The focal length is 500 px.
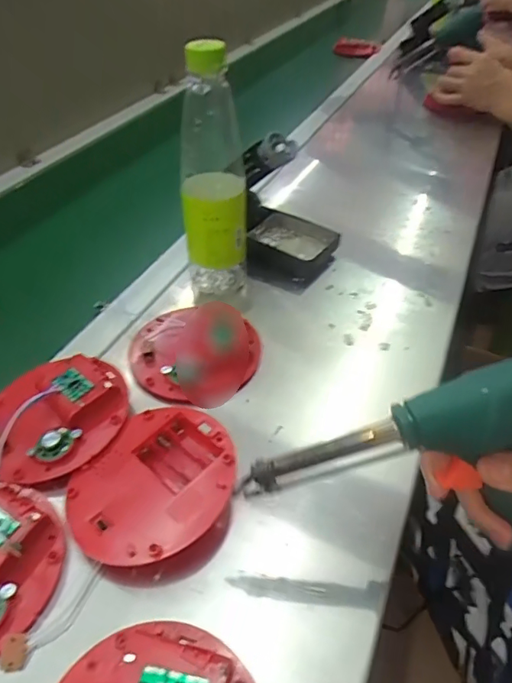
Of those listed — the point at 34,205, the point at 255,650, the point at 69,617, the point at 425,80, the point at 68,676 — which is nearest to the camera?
the point at 68,676

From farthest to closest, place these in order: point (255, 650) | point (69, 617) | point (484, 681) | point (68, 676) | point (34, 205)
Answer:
point (34, 205) → point (484, 681) → point (255, 650) → point (69, 617) → point (68, 676)

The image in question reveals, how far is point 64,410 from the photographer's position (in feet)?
1.307

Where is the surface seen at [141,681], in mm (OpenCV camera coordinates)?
(-60, 179, 263)

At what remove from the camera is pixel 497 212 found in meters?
1.010

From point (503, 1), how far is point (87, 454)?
6.984 ft

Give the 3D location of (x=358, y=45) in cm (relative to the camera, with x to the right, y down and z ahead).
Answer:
(29.3, -85.2, 143.8)

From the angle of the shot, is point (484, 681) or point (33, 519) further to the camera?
point (484, 681)

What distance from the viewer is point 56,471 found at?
37.1cm

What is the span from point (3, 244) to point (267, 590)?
686mm

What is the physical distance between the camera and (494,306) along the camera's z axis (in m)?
1.086

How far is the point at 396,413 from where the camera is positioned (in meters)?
0.274

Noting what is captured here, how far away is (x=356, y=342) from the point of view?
49.1 cm

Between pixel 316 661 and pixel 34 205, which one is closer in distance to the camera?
pixel 316 661

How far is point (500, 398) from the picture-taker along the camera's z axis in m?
0.256

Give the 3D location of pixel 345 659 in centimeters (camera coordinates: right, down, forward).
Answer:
(7.1, 25.0, 39.3)

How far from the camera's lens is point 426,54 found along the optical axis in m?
1.065

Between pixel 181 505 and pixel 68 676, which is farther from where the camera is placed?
pixel 181 505

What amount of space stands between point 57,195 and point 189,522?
653 mm

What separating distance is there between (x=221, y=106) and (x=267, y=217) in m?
0.216

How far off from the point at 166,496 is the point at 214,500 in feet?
0.116

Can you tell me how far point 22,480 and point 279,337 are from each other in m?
0.255

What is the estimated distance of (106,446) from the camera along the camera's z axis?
0.381 m
